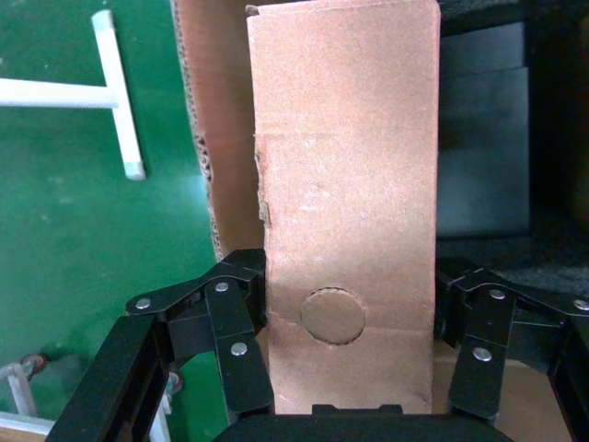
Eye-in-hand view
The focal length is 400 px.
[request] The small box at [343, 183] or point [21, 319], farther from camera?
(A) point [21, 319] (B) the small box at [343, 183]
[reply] (A)
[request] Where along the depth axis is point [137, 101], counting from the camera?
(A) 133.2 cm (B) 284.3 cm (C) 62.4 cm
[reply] (A)
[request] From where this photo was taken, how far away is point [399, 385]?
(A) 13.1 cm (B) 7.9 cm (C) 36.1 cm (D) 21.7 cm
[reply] (A)
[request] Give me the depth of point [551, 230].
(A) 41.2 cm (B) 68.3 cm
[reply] (A)
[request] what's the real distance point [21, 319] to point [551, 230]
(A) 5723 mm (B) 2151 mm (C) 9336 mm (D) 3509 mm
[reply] (B)
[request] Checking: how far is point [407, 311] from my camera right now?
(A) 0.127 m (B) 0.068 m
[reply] (A)
